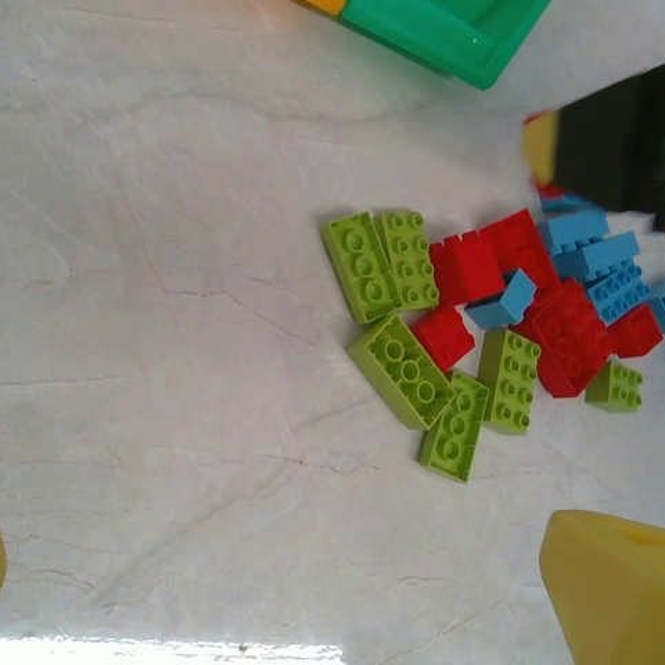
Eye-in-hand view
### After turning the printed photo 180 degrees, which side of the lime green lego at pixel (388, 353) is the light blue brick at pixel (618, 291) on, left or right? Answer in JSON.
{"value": "left"}

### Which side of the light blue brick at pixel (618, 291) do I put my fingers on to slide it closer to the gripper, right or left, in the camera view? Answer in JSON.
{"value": "right"}

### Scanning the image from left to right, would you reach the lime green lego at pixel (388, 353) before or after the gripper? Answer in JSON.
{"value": "after"}

